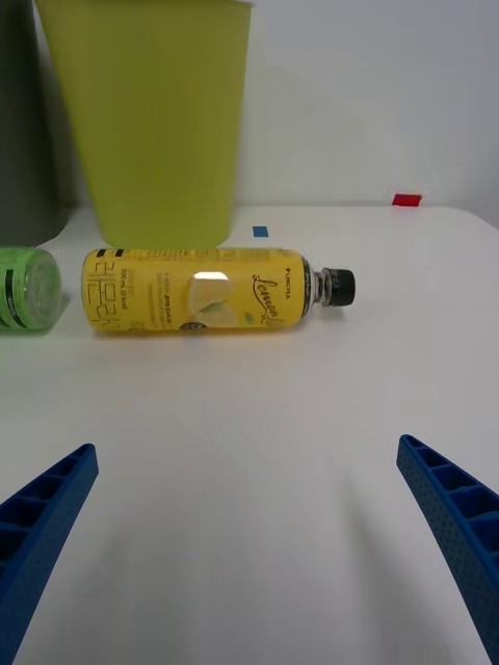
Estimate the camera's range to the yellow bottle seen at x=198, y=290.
11.6 in
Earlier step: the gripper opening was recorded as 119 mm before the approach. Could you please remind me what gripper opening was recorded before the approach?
The recorded gripper opening was 119 mm.
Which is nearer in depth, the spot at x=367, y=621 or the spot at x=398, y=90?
the spot at x=367, y=621
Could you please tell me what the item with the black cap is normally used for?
Holding a drink
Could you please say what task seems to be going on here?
Picking up a bottle
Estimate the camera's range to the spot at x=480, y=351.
12.7 in
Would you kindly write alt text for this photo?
A robot gripper's blue fingers face a drink lying on its side on a white table, near a tall yellow-green container.
